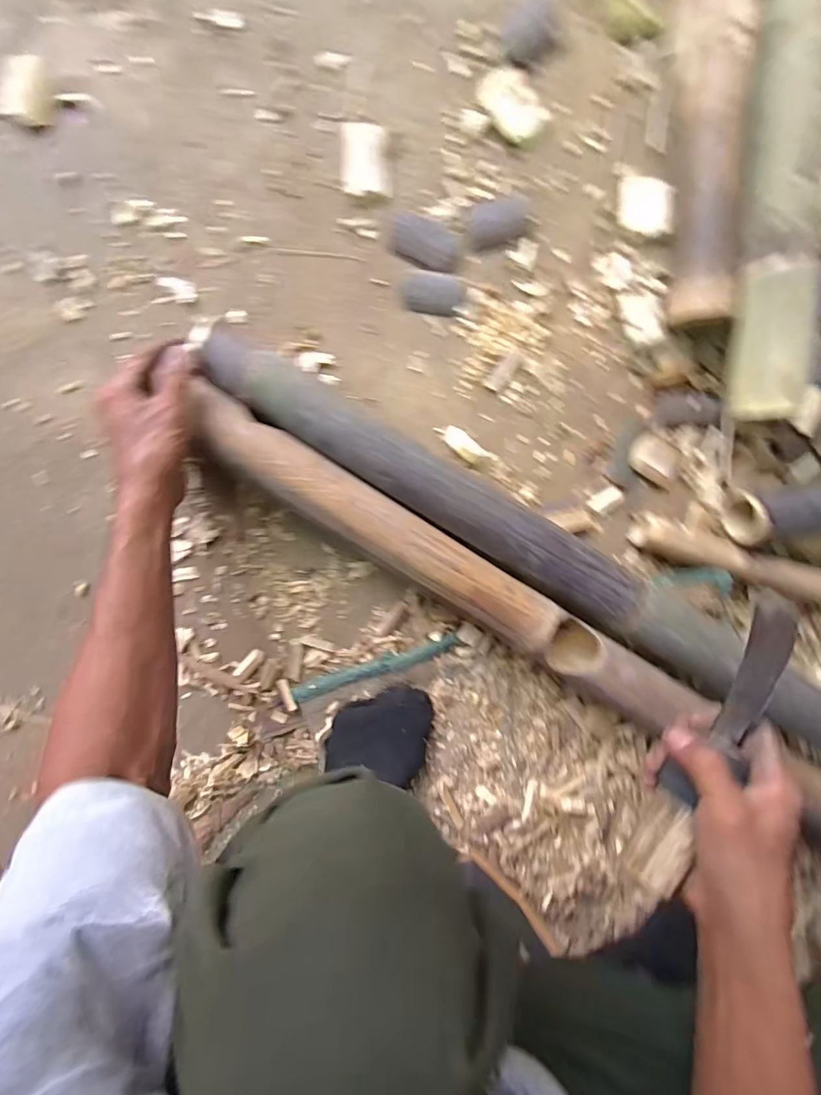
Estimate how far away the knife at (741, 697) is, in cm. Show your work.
Edges: (794, 610), (681, 803)
Actual size parallel to the image plane ~ 16.4 cm
Size in pixels = sqrt((794 - 681)**2 + (803 - 610)**2) = 224 px
Focal length ~ 480 px
Depth = focal length * actual size / size in pixels = 480 * 16.4 / 224 = 35.1 cm
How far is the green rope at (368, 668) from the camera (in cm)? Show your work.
Edges: (292, 697), (460, 641)
Actual size parallel to the image plane ~ 20.1 cm
Size in pixels = sqrt((460 - 292)**2 + (697 - 641)**2) = 177 px
Depth = focal length * actual size / size in pixels = 480 * 20.1 / 177 = 54.5 cm
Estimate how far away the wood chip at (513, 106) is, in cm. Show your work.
Edges: (489, 71), (535, 137)
Actual size parallel to the image plane ~ 8.1 cm
Size in pixels = sqrt((535 - 489)**2 + (137 - 71)**2) = 80 px
Depth = focal length * actual size / size in pixels = 480 * 8.1 / 80 = 48.6 cm
